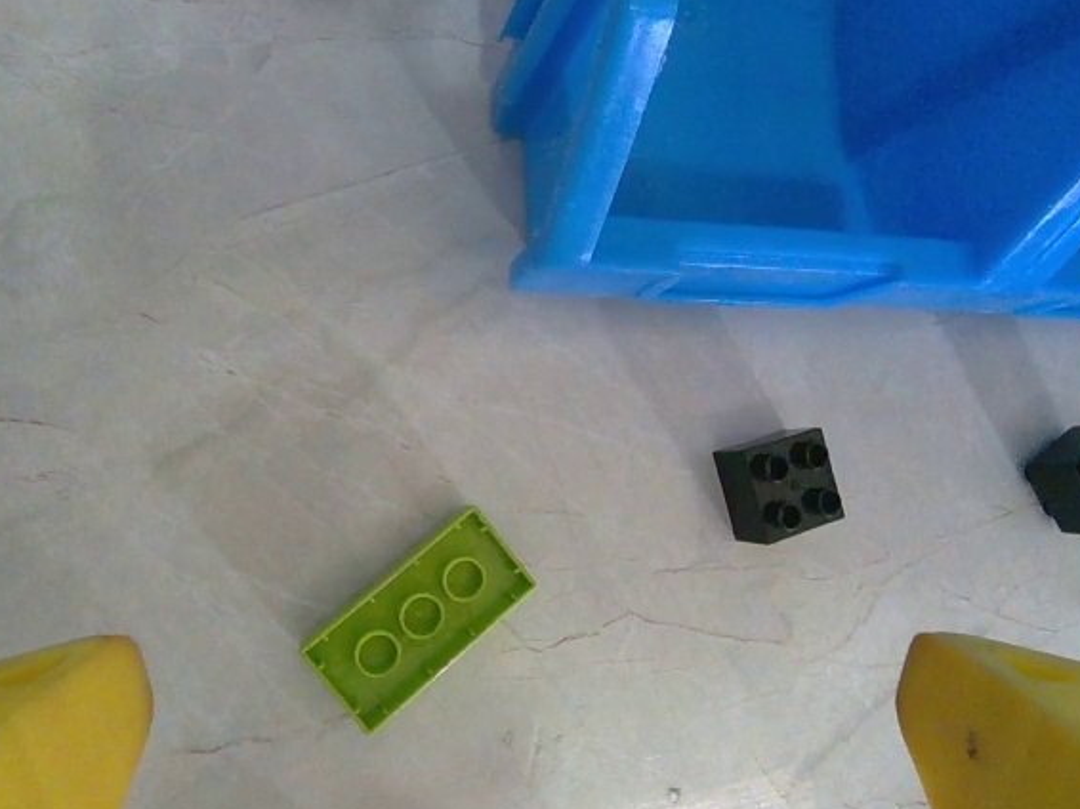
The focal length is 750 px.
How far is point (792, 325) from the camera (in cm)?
27.5
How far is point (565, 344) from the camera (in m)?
0.250
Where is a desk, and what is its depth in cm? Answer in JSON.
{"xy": [203, 315], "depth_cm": 21.9}
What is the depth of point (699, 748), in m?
0.248
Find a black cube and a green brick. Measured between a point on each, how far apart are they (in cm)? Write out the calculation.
Black cube: at (781, 483), depth ≈ 24.6 cm
Green brick: at (420, 643), depth ≈ 21.7 cm
Difference across the image ≈ 12.3 cm
Depth difference = 24.6 − 21.7 = 2.9 cm
Distance = √(difference across the image² + depth difference²) = √(12.3² + 2.9²) = 12.6 cm
